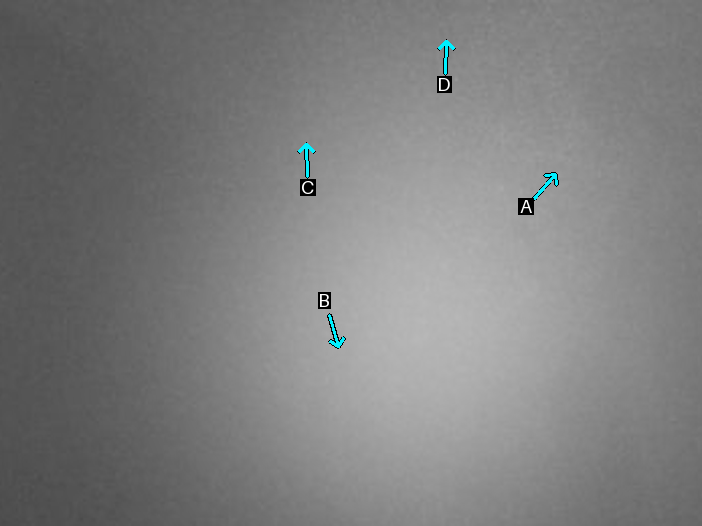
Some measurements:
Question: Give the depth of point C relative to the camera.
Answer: Roughly 7.7 inches

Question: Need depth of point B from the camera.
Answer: Roughly 7.3 inches

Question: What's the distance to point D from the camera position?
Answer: Roughly 8.1 inches

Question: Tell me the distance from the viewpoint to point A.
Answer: Roughly 7.8 inches

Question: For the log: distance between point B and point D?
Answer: Roughly 2.8 inches

